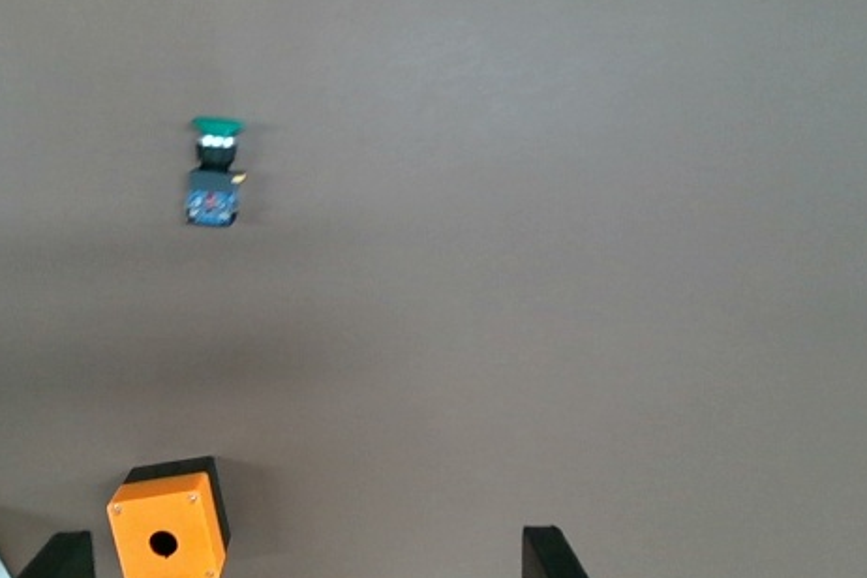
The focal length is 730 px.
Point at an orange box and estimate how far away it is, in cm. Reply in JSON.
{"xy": [167, 517], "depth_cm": 54.9}
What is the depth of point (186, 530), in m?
0.552
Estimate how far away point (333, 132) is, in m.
0.559
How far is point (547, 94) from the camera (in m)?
0.554
